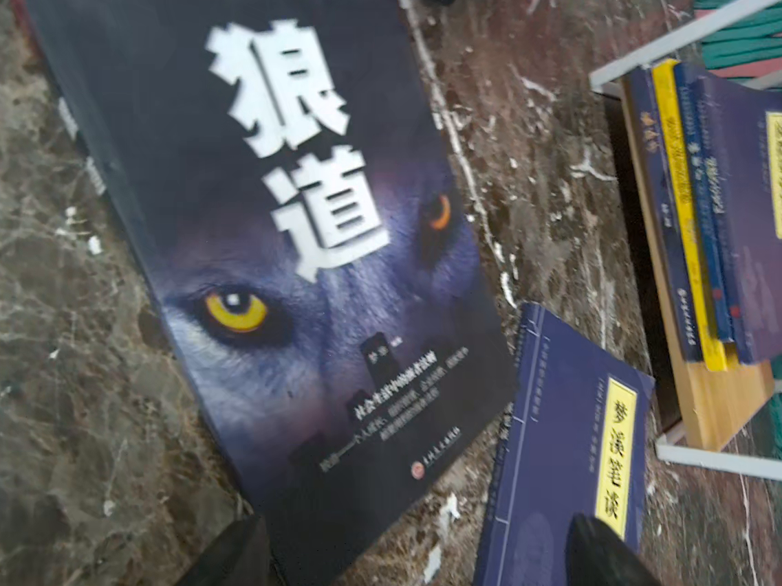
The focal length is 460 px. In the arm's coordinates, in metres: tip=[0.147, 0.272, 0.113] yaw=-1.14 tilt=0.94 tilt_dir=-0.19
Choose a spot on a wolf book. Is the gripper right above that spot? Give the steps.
Wolf book: at (273, 249)
Going straight down, the gripper lands at: (251, 488)
Error right in the image ≈ 0.000 m
Error up in the image ≈ 0.078 m
Image right, in the arm's axes = (cos(yaw), sin(yaw)) = (cos(-1.14), sin(-1.14)) = (0.418, -0.909)
Image up, in the arm's axes = (-sin(yaw), cos(yaw)) = (0.909, 0.418)
Move = error right * image right + error up * image up = 0.000 * (0.418, -0.909) + 0.078 * (0.909, 0.418) = (0.071, 0.033) m
New position = tip + move = (0.147, 0.272) + (0.071, 0.033) = (0.218, 0.305) m
Distance to move = sqrt(0.071^2 + 0.033^2) = 0.078 m
Lined up (within 0.02 m)? 0.078 >= 0.02, so no
